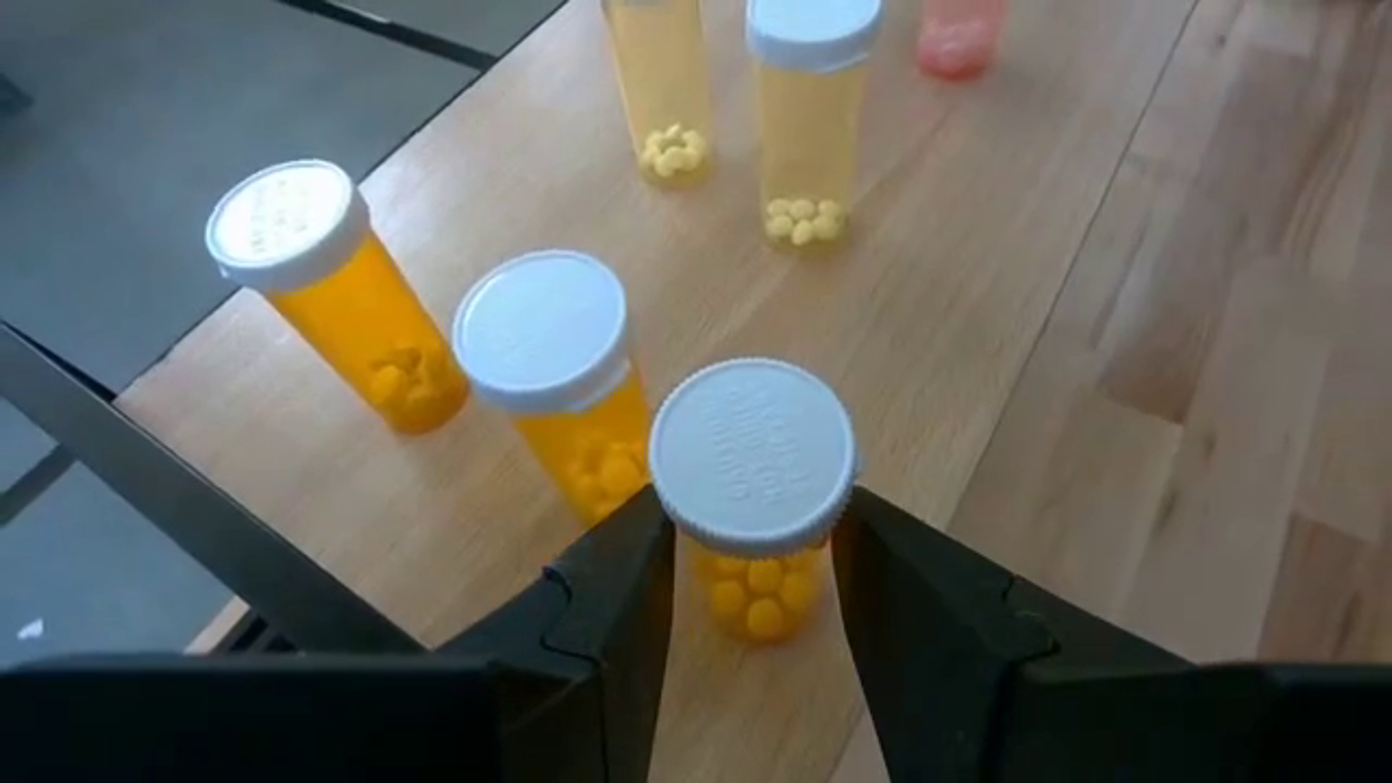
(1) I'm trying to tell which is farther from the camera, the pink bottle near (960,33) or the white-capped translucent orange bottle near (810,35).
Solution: the pink bottle
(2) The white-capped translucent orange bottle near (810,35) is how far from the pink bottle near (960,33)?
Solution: 9.7cm
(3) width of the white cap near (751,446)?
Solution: 2.5cm
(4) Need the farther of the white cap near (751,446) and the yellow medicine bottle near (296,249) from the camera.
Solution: the yellow medicine bottle
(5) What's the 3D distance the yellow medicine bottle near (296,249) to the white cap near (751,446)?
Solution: 8.7cm
